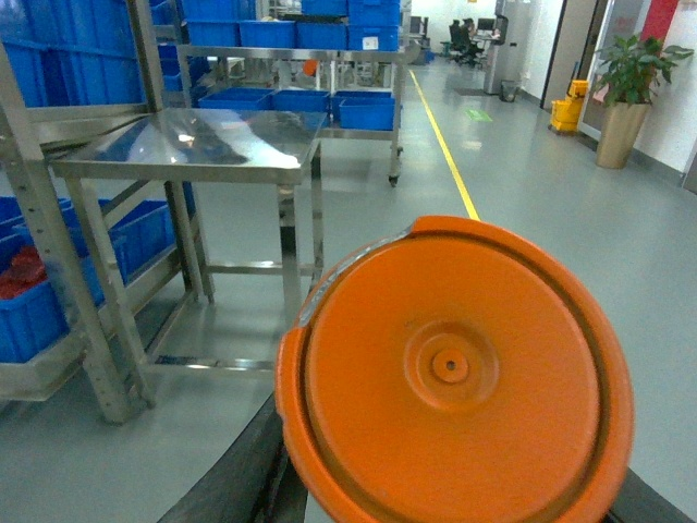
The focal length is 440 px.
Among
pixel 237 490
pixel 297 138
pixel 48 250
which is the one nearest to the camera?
pixel 237 490

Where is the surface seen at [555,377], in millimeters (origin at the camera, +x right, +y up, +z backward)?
(30, -16, -66)

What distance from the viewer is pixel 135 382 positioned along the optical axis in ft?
4.197

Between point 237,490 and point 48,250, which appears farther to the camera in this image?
point 48,250

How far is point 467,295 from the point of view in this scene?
0.068 m

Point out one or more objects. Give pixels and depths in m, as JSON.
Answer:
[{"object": "round orange cap", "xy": [457, 376], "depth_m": 0.068}]

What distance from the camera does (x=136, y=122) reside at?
4.147ft

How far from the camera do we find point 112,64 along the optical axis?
1.278m

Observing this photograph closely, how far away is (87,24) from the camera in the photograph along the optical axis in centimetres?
116.6

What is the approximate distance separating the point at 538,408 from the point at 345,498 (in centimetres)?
3.2

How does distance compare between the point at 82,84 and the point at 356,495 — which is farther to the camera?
the point at 82,84

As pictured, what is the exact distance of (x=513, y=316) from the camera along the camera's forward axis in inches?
2.62

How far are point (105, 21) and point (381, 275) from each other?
1.544 m

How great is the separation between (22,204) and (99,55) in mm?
559

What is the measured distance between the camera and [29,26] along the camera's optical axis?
107.3cm

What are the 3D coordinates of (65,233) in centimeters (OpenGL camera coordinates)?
(-66.5, 8.7, -99.2)

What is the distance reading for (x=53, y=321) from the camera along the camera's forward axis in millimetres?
1071
